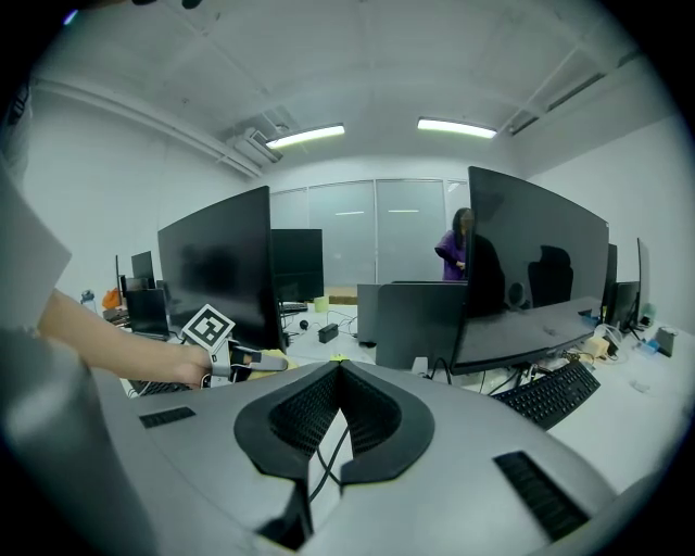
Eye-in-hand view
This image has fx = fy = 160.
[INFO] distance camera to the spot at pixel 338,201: 2.66 meters.
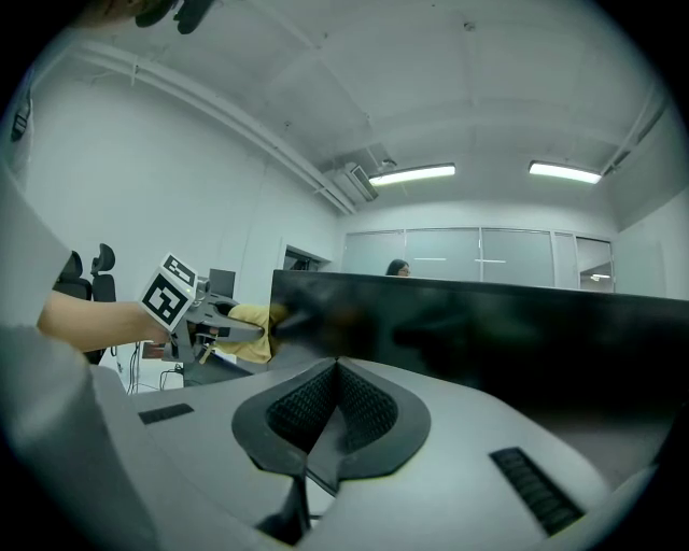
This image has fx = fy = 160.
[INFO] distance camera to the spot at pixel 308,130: 2.00 meters.
